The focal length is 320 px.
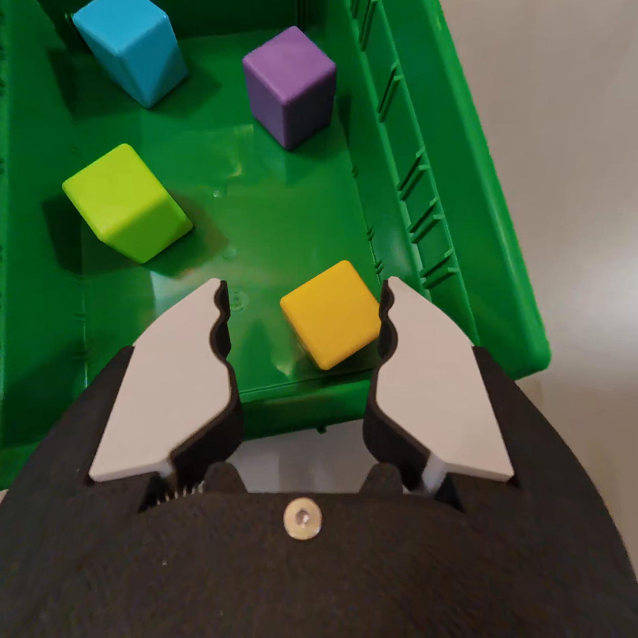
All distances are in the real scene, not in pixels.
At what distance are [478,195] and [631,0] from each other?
1.079ft

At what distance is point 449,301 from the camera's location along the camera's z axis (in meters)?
0.135

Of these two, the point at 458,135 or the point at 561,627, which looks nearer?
the point at 561,627

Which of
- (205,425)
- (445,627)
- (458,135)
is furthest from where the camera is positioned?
(458,135)

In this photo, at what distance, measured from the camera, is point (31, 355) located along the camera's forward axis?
147mm

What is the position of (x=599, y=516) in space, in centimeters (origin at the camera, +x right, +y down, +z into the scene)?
(4.8, 3.4, 5.8)

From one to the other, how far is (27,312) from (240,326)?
0.103 metres

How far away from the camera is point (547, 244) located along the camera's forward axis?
21.5cm

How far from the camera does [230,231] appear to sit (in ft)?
0.659

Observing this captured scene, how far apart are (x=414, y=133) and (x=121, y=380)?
14.7 cm

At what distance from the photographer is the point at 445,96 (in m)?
0.116

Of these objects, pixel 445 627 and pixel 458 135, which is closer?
pixel 445 627

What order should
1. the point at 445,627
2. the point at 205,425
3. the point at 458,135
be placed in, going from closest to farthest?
the point at 445,627 < the point at 205,425 < the point at 458,135

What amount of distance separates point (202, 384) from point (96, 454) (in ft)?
0.080

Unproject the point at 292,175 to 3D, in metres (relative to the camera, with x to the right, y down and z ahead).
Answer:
(-0.018, -0.099, 0.210)

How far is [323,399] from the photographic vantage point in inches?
5.48

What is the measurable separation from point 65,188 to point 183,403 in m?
0.154

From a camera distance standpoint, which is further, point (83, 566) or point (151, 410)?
point (151, 410)

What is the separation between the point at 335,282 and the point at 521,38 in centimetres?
26.5

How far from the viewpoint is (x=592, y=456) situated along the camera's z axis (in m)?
0.194

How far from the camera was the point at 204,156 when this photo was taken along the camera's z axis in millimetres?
209

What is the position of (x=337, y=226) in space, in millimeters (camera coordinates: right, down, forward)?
(12, -62, 206)

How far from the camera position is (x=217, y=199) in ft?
0.669
